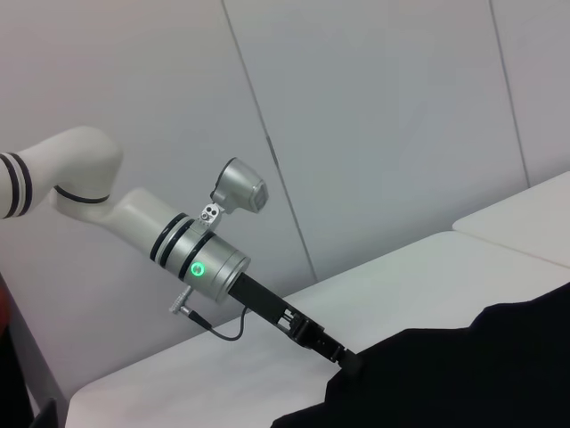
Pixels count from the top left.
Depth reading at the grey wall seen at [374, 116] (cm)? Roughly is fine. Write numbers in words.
eighty-five centimetres
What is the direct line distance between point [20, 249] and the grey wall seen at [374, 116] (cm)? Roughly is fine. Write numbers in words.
fifty-six centimetres
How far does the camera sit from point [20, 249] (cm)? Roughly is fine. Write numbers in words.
seventy-seven centimetres
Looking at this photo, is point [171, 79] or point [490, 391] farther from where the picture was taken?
point [171, 79]
